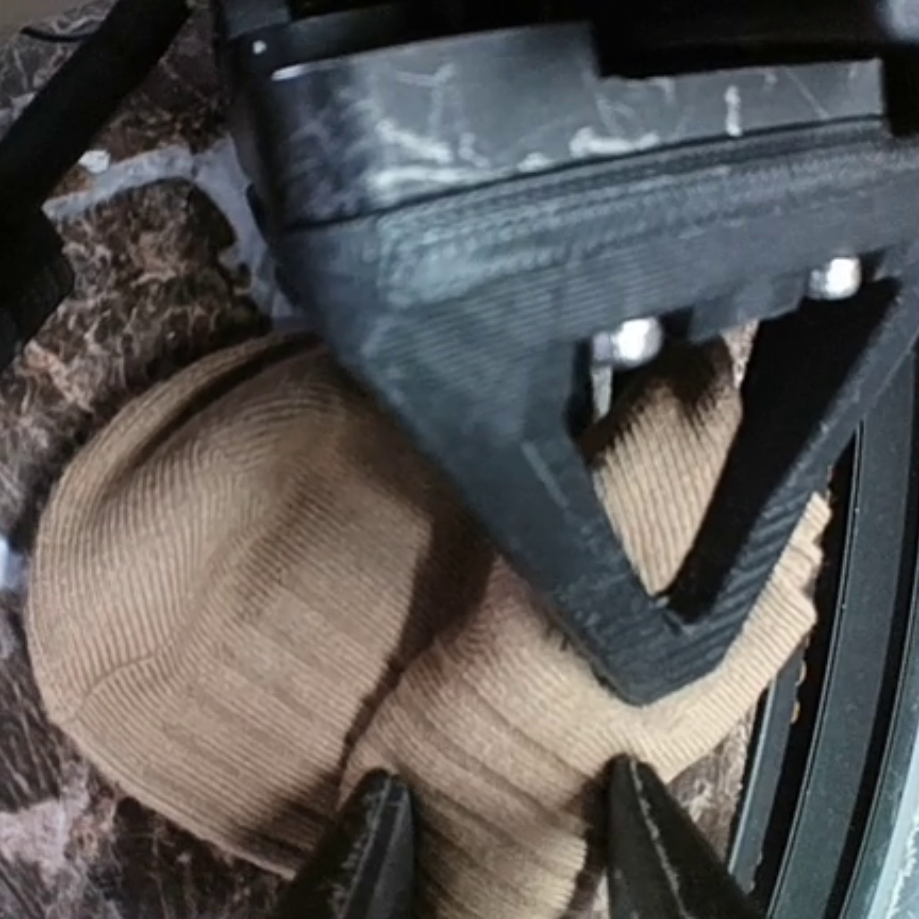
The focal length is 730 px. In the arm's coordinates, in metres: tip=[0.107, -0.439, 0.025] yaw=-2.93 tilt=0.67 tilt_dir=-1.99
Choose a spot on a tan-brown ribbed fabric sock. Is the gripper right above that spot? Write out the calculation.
Tan-brown ribbed fabric sock: pixel (503, 732)
Spot straight below the gripper: (509, 797)
Error right in the picture ≈ -0.004 m
Error up in the picture ≈ 0.013 m
Picture right, in the arm's axes = (cos(yaw), sin(yaw)) = (cos(-2.93), sin(-2.93)) = (-0.978, -0.210)
Picture up, in the arm's axes = (-sin(yaw), cos(yaw)) = (0.210, -0.978)
Move = error right * picture right + error up * picture up = -0.004 * (-0.978, -0.210) + 0.013 * (0.210, -0.978) = (0.007, -0.012) m
Target = tip + move = (0.107, -0.439) + (0.007, -0.012) = (0.114, -0.451) m
Length of the move = sqrt(0.007^2 + (-0.012)^2) = 0.014 m
Lined up (within 0.02 m)? 0.014 < 0.02, so yes
